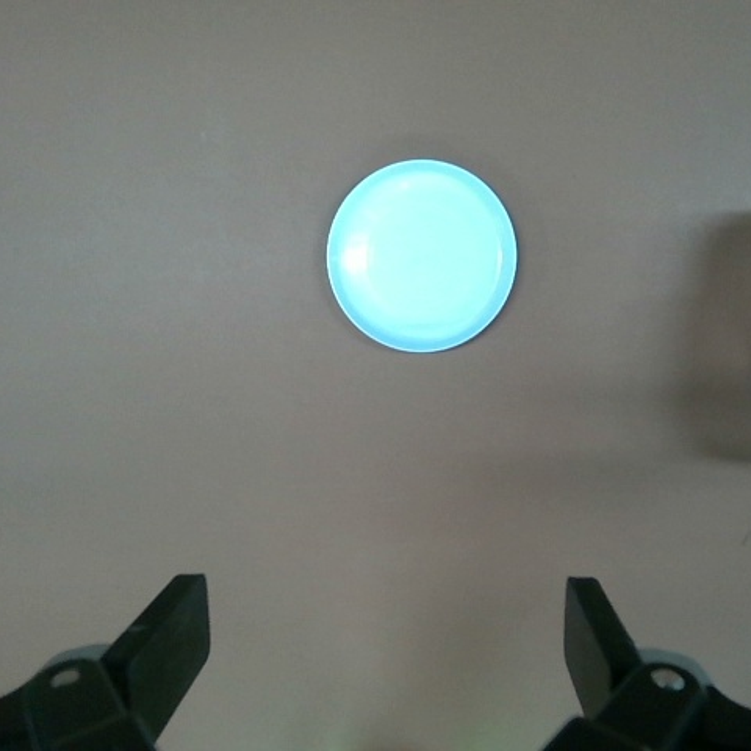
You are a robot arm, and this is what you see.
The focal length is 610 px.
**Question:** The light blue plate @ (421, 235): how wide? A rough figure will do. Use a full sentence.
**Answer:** The light blue plate @ (421, 235) is approximately 184 millimeters in width.

